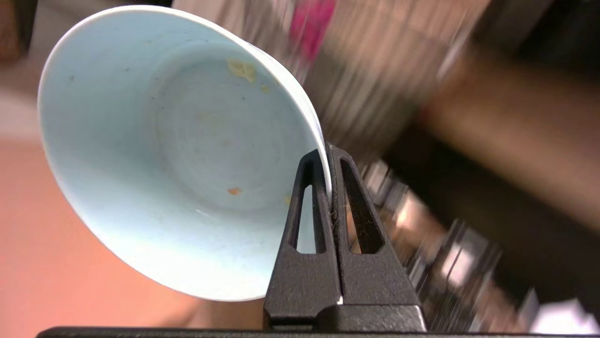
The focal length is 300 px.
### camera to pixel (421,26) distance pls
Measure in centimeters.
Approx. 59.8 cm

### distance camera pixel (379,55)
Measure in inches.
Approx. 25.3 in

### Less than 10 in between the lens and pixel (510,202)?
No

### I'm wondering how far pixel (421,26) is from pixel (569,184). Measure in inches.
Approx. 16.2 in

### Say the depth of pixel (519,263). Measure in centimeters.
Approx. 59.3 cm

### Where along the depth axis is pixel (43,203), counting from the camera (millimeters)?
Approx. 706 mm

